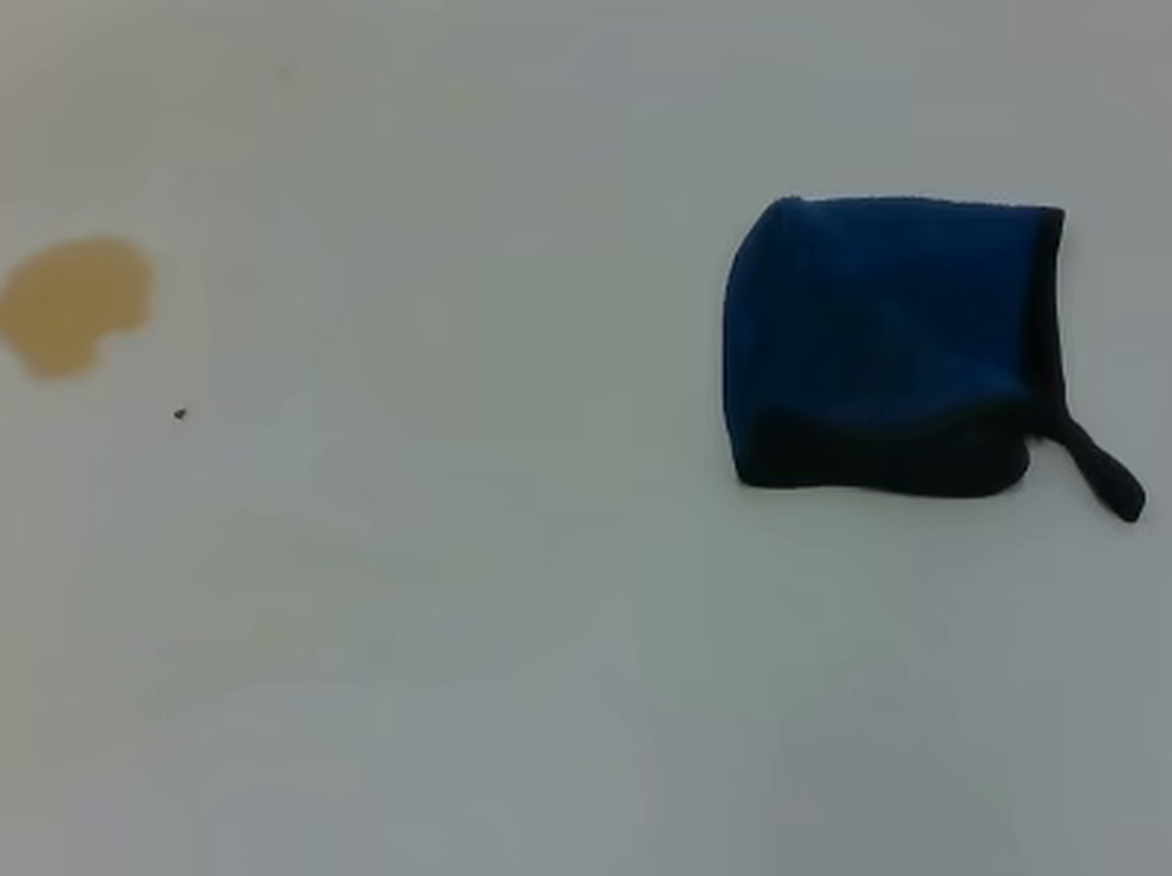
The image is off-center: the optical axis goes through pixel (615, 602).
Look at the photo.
in camera coordinates (x right, y up, z forward), what is the position of the rag? use meters.
Answer: (0.091, 0.087, 0.608)
Express the location of the stain relative to the camera as a 3D vector in meters, with the axes being x right, y up, z forward.
Answer: (-0.186, 0.101, 0.623)
